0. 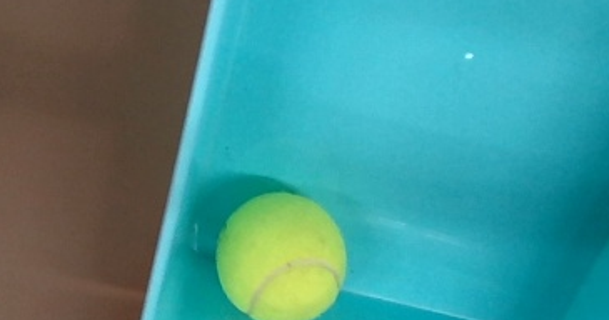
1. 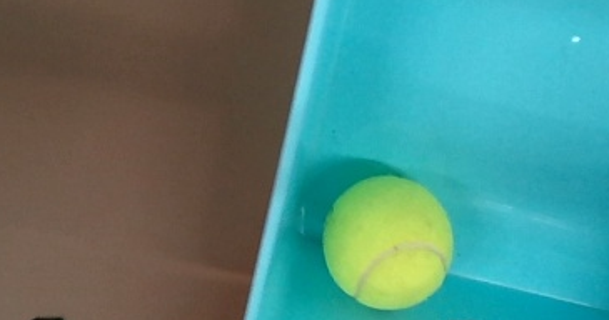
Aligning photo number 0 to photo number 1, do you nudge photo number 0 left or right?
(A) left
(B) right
(B)
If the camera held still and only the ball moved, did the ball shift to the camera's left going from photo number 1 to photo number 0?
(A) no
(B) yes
(B)
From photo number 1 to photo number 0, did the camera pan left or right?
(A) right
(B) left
(A)
